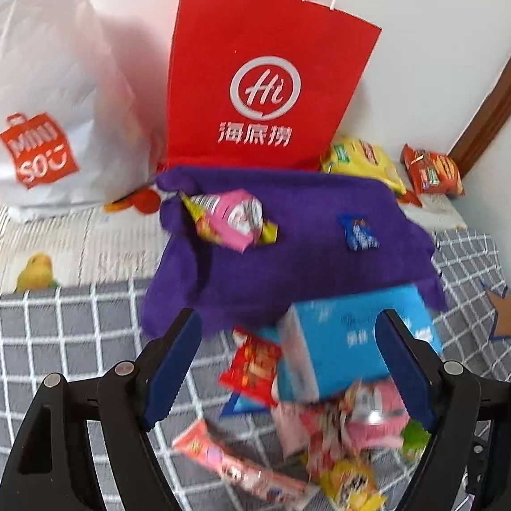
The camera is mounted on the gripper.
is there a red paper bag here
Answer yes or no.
Yes
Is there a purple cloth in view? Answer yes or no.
Yes
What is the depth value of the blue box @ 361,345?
Approx. 224 millimetres
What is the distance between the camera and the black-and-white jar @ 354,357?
The camera can't see the black-and-white jar from here.
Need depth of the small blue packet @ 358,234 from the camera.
Approx. 376 millimetres
